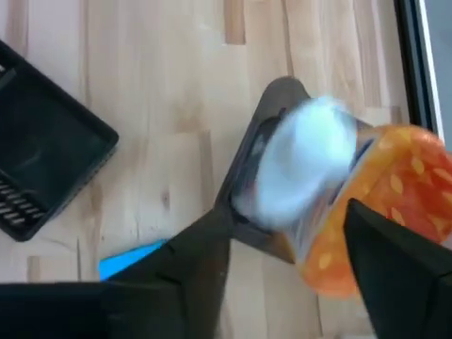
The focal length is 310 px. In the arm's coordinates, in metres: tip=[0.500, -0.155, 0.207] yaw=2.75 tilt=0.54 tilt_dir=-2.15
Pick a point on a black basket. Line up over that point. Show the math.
Black basket: pixel (40, 144)
Where the gripper would land: (251, 219)
Error right in the picture ≈ -0.204 m
Error up in the picture ≈ 0.070 m
Picture right, in the arm's axes = (cos(yaw), sin(yaw)) = (cos(2.75), sin(2.75)) = (-0.924, 0.382)
Picture up, in the arm's axes = (-sin(yaw), cos(yaw)) = (-0.382, -0.924)
Move = error right × picture right + error up × picture up = -0.204 × (-0.924, 0.382) + 0.070 × (-0.382, -0.924) = (0.162, -0.143) m
Target = tip + move = (0.500, -0.155) + (0.162, -0.143) = (0.662, -0.298) m
Length of the move = √(0.162² + (-0.143)²) = 0.216 m
Lined up already (within 0.02 m)? 0.216 ≥ 0.02, so no
